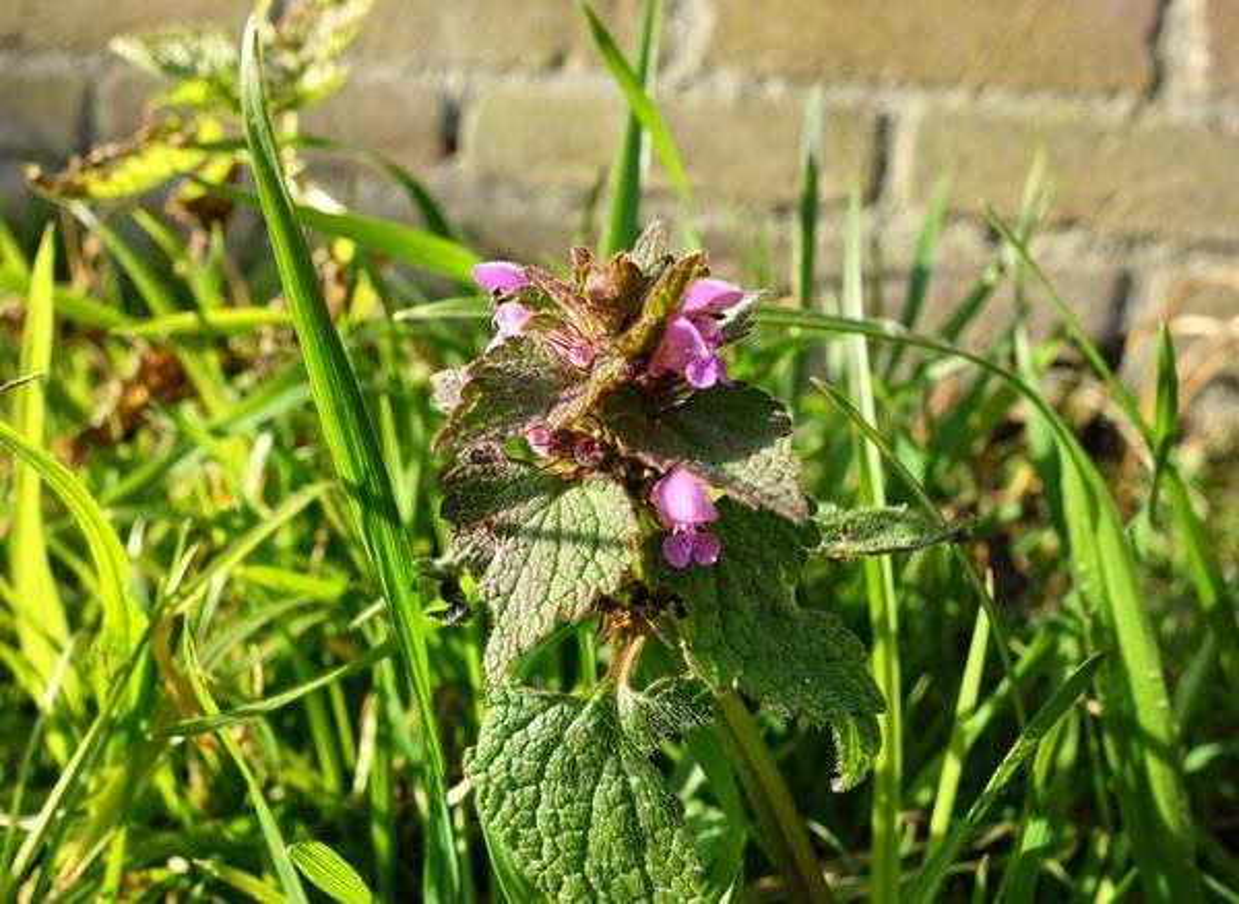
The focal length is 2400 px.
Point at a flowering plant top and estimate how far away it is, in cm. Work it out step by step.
Position in the image: (634, 543)
Edge pixels: (604, 265), (678, 896)
Size in pixels = √((678 - 604)² + (896 - 265)²) = 635 px
Physical size ≈ 6.9 cm
Depth = focal length × physical size / size in pixels = 2400 × 6.9 / 635 = 26.1 cm
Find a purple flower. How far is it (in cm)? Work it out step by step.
Position in the image: (696, 335)
Edge pixels: (682, 374), (717, 279)
Size in pixels = √((717 - 682)² + (374 - 279)²) = 101 px
Physical size ≈ 1.1 cm
Depth = focal length × physical size / size in pixels = 2400 × 1.1 / 101 = 26.1 cm
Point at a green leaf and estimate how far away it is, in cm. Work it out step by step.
Position in the image: (775, 634)
Edge pixels: (711, 525), (870, 762)
Size in pixels = √((870 - 711)² + (762 - 525)²) = 285 px
Physical size ≈ 3.1 cm
Depth = focal length × physical size / size in pixels = 2400 × 3.1 / 285 = 26.1 cm
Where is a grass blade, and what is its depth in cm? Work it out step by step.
Position in the image: (1169, 475)
Edge pixels: (992, 211), (1235, 690)
Size in pixels = √((1235 - 992)² + (690 - 211)²) = 537 px
Physical size ≈ 7.7 cm
Depth = focal length × physical size / size in pixels = 2400 × 7.7 / 537 = 34.4 cm
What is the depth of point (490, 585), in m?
0.259
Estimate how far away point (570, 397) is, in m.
0.256
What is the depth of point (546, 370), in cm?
26.2
